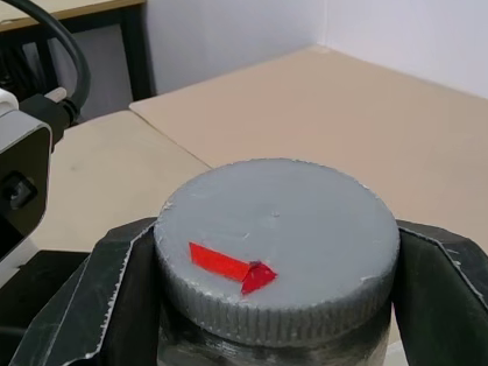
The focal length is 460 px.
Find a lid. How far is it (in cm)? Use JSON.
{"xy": [297, 217], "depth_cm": 9.0}
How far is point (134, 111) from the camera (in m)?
0.683
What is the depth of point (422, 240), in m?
0.083
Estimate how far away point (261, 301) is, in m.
0.073
